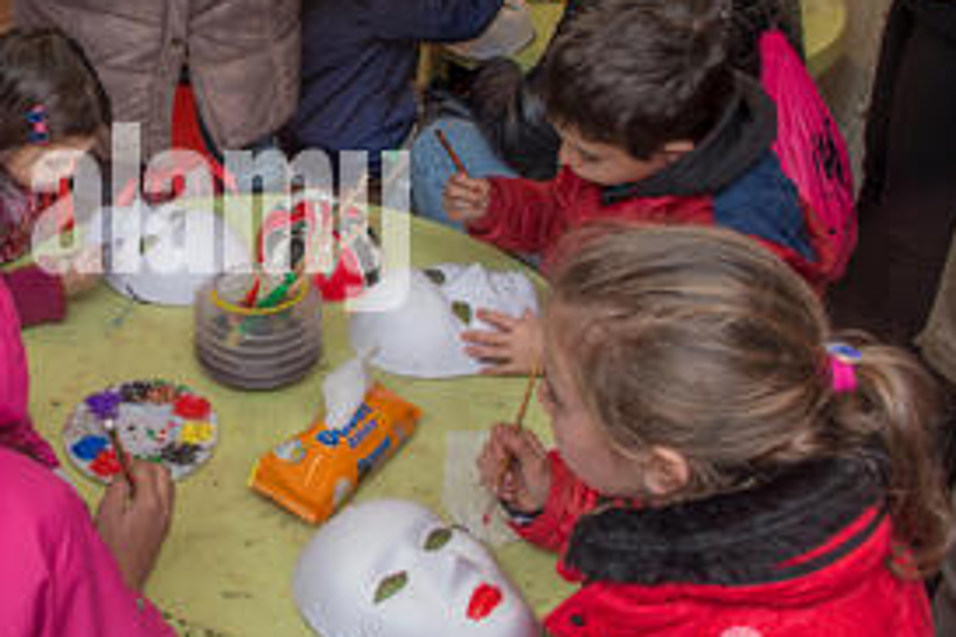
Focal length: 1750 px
What is the maximum extent of the paint palette at [141, 428]? Answer in a sentence. The true length of the paint palette at [141, 428], not its pixel size, is 17 centimeters.
Estimate depth: the white mask at [414, 600]. Answer in a sentence. The range from the camera to the white mask at [414, 600] is 166 centimeters.
Tell me the distance from the viewpoint to the painted mask at [166, 250]. Answer in a sentence. Looking through the camera, the painted mask at [166, 250] is about 216 centimeters away.
